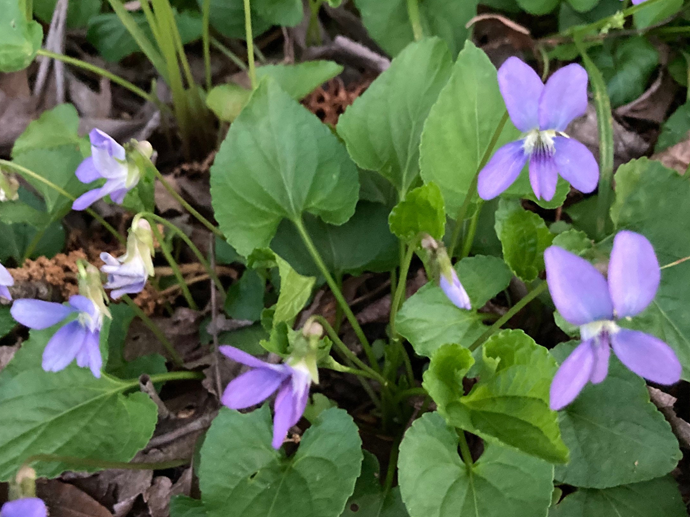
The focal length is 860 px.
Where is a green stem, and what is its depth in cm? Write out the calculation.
Pixel: (604, 140)
Endpoints: (577, 37), (602, 238)
Apparent size = √((602 - 577)² + (238 - 37)²) = 203 px
Actual size ≈ 4.4 cm
Depth = focal length · actual size / apparent size = 860 · 4.4 / 203 = 18.6 cm
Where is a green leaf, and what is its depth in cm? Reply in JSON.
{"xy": [683, 282], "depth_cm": 17.2}
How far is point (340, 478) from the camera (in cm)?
15.4
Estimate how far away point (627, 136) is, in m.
0.208
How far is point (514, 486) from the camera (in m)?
0.150
